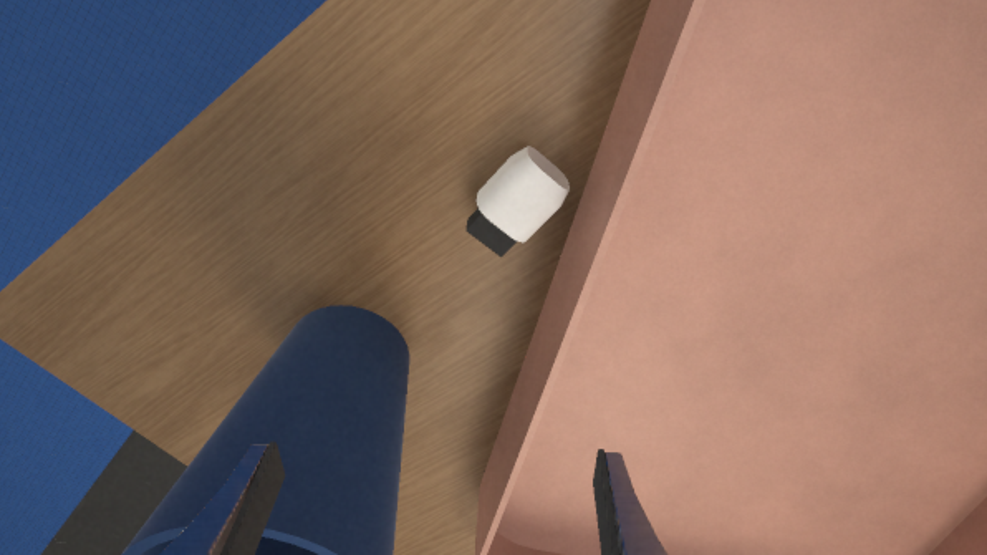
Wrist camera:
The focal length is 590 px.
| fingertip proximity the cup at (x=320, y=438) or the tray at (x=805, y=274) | The cup |
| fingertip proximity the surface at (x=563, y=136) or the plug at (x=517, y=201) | The plug at (x=517, y=201) |
